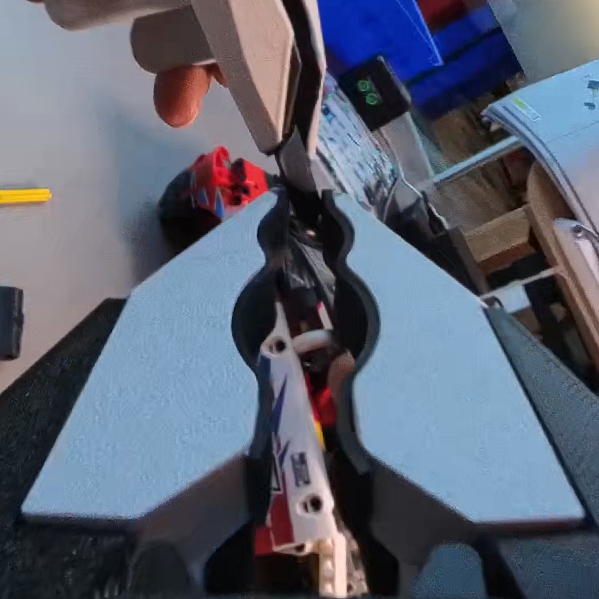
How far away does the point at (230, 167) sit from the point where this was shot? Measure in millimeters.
283 millimetres.
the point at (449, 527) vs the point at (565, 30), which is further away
The point at (565, 30).
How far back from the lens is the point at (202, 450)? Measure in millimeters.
73 millimetres.
